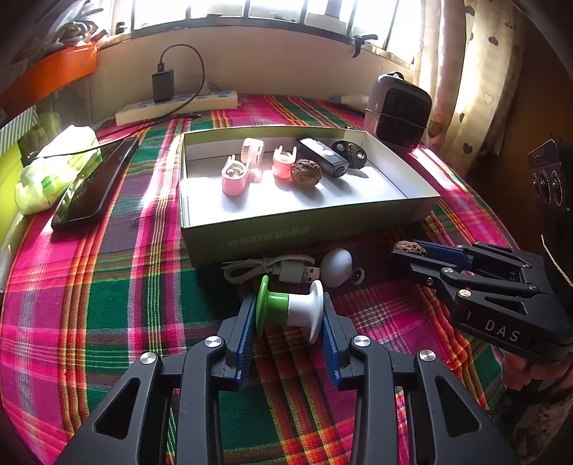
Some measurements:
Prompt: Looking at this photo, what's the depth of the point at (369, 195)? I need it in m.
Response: Approx. 0.223 meters

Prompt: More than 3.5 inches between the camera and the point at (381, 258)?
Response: Yes

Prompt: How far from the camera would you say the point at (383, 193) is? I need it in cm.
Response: Approx. 23.2 centimeters

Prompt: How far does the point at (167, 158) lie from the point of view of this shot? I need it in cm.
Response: Approx. 22.0 centimeters

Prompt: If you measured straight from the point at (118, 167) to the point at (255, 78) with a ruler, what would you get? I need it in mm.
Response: Approx. 430 millimeters

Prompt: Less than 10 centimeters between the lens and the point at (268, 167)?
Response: No

